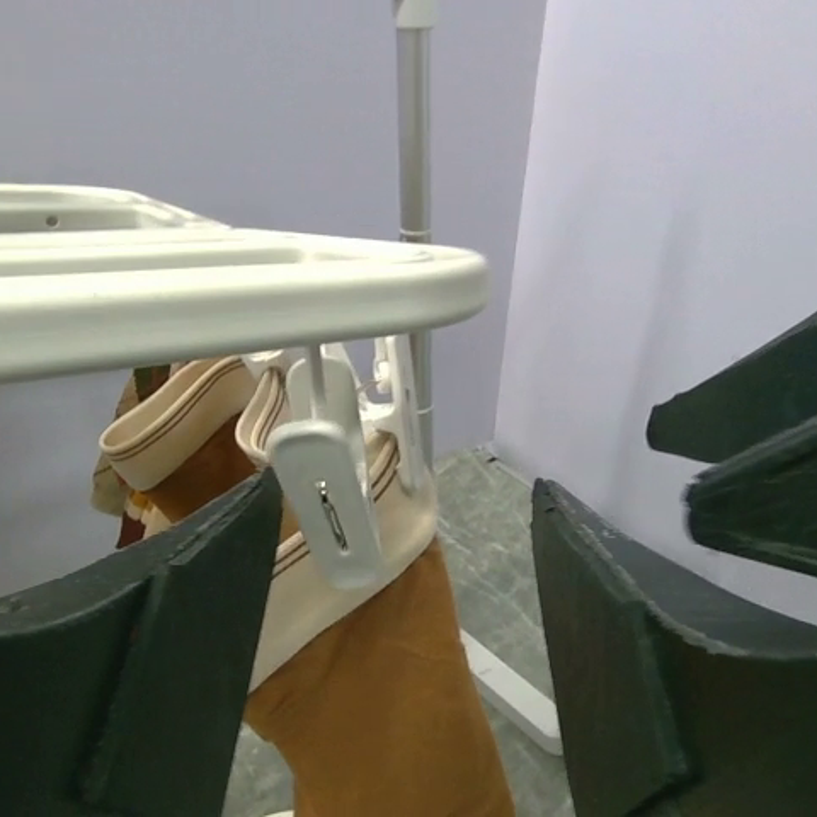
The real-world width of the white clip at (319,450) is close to 2 centimetres.
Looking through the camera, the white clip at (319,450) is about 13 centimetres away.
